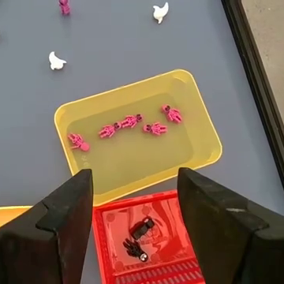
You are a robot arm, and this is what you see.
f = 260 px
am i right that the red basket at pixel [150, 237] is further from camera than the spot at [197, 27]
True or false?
False.

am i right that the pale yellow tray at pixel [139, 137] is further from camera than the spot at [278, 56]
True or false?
False.

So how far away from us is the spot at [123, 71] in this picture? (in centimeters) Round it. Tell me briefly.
In camera coordinates, the spot at [123, 71] has a depth of 39 cm.

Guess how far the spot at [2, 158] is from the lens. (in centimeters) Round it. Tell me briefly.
The distance from the camera to the spot at [2, 158] is 33 cm.

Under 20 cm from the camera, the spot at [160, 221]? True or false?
False.

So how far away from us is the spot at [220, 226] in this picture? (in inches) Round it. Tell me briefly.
Along the camera's viewing axis, the spot at [220, 226] is 3 in out.

